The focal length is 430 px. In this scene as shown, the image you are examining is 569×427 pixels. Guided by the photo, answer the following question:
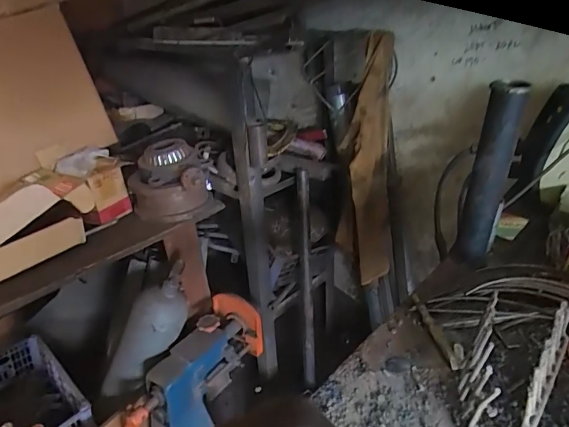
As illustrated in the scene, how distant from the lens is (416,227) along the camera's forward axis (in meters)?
1.310

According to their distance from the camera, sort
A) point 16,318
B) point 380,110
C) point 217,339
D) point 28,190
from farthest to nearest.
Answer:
1. point 16,318
2. point 217,339
3. point 380,110
4. point 28,190

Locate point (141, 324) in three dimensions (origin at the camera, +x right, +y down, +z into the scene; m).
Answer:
(-0.386, 0.298, 1.156)

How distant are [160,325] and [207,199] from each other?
365 mm

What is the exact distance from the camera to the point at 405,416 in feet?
1.544

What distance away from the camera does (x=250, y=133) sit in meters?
1.105

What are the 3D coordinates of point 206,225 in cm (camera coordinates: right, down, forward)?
(-28.9, 4.6, 159.3)

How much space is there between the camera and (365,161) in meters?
1.192

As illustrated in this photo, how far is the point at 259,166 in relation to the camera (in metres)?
1.149

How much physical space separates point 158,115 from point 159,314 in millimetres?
885

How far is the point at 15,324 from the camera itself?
160.3cm

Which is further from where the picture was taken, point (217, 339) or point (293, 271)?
point (293, 271)

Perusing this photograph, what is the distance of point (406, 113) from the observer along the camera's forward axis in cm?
125.0

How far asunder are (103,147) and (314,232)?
73.3cm

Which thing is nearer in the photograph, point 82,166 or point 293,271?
point 82,166

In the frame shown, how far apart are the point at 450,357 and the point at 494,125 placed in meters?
0.322

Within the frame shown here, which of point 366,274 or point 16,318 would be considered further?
point 16,318

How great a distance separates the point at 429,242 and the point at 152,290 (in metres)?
0.842

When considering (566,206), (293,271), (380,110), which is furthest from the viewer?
(293,271)

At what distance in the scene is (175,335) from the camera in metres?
1.191

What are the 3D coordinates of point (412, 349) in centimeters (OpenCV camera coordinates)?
(16.7, 17.7, 56.0)

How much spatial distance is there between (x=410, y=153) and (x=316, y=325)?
823 millimetres

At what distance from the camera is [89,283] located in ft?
5.300
